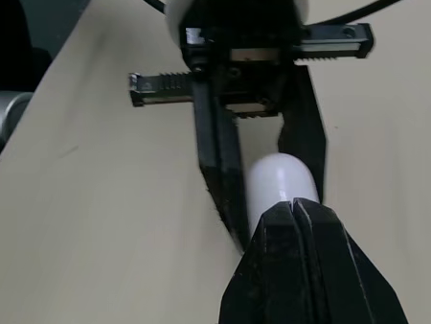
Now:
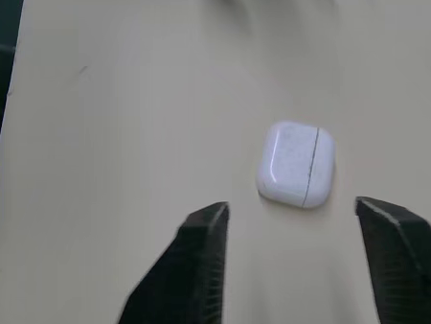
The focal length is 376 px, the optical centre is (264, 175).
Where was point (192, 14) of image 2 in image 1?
[186, 113]
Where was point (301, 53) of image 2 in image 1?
hidden
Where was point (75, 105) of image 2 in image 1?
[49, 183]
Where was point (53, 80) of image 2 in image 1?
[39, 153]
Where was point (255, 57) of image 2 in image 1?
hidden
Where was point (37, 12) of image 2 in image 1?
[49, 85]
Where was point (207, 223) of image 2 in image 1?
on the gripper
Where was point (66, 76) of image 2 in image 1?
[52, 152]
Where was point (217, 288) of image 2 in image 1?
on the gripper
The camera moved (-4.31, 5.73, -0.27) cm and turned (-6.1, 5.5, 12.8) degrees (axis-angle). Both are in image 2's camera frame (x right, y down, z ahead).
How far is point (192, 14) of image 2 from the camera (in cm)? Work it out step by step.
Same point in image 1: (186, 113)
Lens distortion: small
With the camera's turn undone = (186, 113) rotated by (6.1, -5.5, -12.8) degrees = (128, 93)
Disparity in y = 93 - 14 = 79 px
Pixels from centre = 93 - 175 = -82 px
Depth = (focal length * move down - pixels from centre * move ahead) / disparity = (376 * 5.73 - (-82) * (-0.27)) / 79 = (2154.48 - 22.14) / 79 = 2132.34 / 79 = 27.0 cm
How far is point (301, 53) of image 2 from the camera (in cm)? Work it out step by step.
Same point in image 1: hidden, so can't triangulate
Depth: about 26.6 cm
